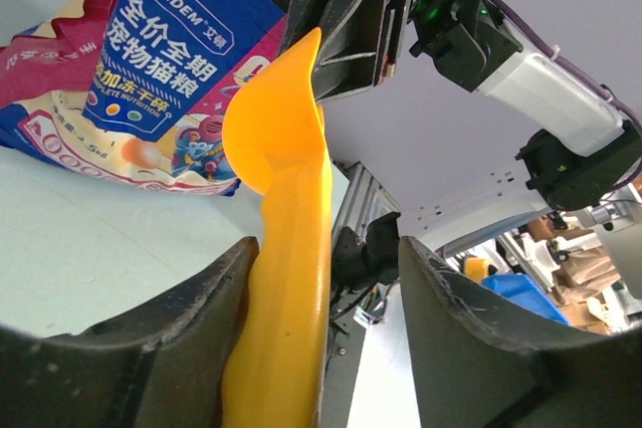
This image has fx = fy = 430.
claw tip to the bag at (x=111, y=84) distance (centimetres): 28.5
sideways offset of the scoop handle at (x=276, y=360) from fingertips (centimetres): 1.2 left
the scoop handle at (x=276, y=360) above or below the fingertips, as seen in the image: below
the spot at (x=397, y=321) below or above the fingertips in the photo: below
